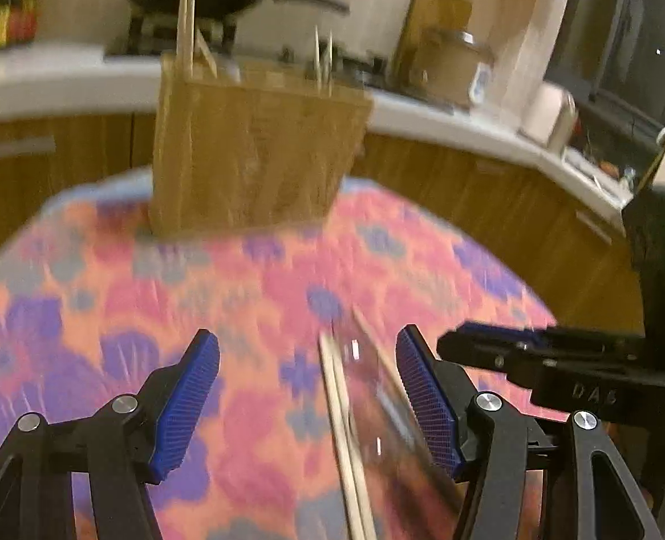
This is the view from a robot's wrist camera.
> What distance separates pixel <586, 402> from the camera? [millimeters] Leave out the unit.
106
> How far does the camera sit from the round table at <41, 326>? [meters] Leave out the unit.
0.171
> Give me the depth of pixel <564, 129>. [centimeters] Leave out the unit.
91.7
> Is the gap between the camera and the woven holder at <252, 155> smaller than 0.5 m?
Yes
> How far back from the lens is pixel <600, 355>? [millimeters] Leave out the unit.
126
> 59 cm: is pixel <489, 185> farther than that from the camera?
Yes
